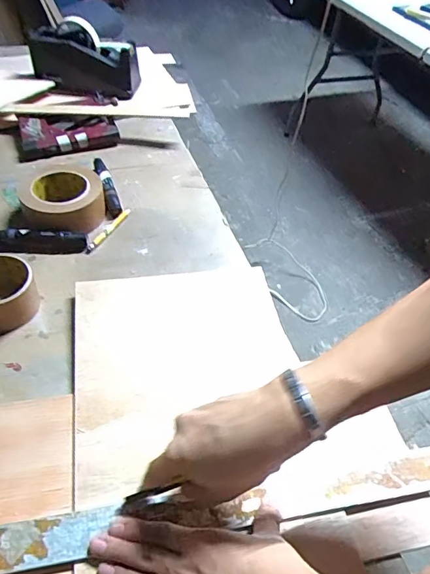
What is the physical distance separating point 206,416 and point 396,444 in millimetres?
225

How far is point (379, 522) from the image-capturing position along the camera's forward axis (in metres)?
0.416

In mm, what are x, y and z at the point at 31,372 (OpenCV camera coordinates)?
(-200, 93, 495)

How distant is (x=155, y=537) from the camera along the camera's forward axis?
37.0 cm

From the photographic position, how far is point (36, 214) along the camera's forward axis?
613 mm

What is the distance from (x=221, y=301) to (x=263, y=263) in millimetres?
1177

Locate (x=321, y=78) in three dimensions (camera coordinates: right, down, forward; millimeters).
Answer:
(532, -1037, 2264)

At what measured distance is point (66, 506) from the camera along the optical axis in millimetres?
405

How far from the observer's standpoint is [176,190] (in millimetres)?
744

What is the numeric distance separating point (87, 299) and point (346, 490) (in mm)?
355

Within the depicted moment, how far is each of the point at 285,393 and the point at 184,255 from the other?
1.150ft

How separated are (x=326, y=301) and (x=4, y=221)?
121.0cm

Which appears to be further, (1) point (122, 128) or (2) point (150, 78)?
(2) point (150, 78)

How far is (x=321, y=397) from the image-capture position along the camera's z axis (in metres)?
0.311

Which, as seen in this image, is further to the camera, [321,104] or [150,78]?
[321,104]

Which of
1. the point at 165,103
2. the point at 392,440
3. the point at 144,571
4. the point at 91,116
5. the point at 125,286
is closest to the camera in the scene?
the point at 144,571

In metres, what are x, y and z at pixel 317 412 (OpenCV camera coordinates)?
(0.070, 0.085, 0.310)

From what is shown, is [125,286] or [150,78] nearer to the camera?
[125,286]

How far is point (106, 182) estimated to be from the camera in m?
0.710

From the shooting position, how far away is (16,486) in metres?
0.412

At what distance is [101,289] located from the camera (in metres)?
0.567

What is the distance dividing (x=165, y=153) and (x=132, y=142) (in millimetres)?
77

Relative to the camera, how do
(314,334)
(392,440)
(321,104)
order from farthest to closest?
1. (321,104)
2. (314,334)
3. (392,440)
